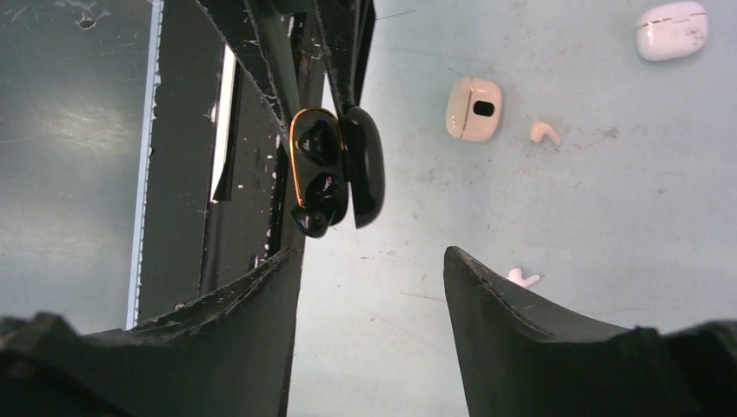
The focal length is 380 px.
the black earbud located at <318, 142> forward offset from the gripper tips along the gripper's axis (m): 0.041
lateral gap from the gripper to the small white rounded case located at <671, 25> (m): 0.252 right
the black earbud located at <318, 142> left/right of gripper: left
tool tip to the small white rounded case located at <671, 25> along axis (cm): 23.4
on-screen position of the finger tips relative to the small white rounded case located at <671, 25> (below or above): below
